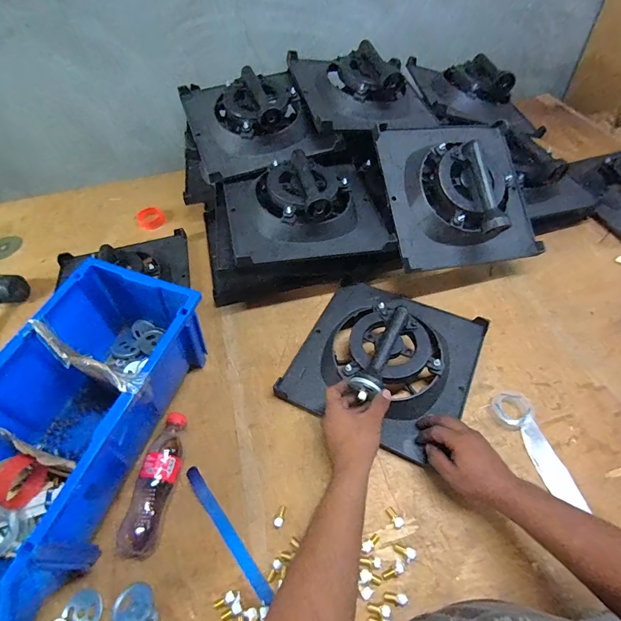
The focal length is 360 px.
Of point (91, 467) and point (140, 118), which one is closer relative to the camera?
point (91, 467)

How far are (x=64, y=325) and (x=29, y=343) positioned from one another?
62 mm

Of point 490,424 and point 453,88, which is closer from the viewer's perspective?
point 490,424

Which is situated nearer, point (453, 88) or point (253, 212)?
point (253, 212)

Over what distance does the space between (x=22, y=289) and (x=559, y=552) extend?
3.402 ft

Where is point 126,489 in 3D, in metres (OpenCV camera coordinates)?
(-0.275, 0.268, 0.545)

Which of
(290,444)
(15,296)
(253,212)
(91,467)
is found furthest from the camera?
(15,296)

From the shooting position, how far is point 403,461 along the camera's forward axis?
56.5 centimetres

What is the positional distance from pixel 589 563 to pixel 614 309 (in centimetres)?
54.0

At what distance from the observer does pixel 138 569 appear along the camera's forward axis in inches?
19.42

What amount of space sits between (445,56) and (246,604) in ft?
4.526

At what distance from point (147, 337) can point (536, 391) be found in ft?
2.285

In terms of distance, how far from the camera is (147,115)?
96.1 centimetres

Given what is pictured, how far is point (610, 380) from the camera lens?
2.069ft

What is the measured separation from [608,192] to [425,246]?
58.6cm

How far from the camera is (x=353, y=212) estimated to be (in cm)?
71.9

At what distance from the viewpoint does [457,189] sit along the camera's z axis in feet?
2.191

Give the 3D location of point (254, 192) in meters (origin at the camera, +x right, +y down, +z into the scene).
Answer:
(-0.108, -0.228, 0.704)

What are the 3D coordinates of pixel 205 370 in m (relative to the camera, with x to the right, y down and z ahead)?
(-0.198, 0.112, 0.686)

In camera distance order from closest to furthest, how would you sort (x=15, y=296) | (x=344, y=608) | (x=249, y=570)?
(x=344, y=608) < (x=249, y=570) < (x=15, y=296)

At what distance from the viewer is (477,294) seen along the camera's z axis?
0.753 meters

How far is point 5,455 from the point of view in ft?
1.728

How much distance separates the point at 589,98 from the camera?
47.15 inches
